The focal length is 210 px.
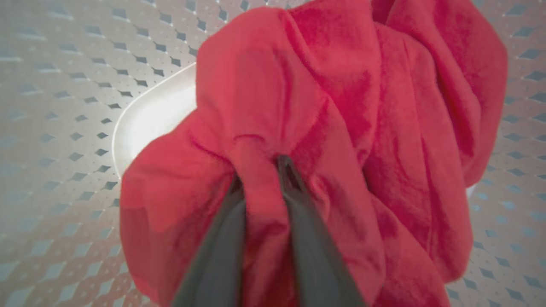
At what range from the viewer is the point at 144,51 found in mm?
105

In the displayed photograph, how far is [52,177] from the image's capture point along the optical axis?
4.04 inches

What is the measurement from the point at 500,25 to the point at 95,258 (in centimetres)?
26.0

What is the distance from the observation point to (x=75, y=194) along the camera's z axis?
4.51 inches

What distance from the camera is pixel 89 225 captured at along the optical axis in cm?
11.9

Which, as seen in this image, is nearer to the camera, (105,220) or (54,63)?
(54,63)

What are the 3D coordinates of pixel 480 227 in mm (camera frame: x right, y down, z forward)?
(139, 54, 133)

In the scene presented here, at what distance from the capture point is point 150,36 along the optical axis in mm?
98

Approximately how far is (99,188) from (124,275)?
5.8cm

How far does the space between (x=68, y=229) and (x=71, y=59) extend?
90 mm

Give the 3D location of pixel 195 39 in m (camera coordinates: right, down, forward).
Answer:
(-0.043, -0.060, 0.114)

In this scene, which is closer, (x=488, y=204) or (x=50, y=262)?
(x=50, y=262)

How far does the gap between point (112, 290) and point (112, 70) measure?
0.413 ft

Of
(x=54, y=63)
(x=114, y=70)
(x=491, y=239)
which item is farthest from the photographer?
(x=491, y=239)

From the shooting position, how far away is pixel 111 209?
0.134 metres

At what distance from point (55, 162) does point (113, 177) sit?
38 millimetres

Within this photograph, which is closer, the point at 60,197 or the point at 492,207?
the point at 60,197

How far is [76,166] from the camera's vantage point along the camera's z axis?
115mm

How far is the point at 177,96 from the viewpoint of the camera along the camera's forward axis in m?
0.144

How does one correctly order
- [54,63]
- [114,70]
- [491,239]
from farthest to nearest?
[491,239]
[114,70]
[54,63]

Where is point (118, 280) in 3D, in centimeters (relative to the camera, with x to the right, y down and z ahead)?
(-9.5, 8.2, 12.3)

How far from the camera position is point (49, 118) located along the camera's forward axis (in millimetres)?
93

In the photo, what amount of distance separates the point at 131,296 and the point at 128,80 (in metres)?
0.134
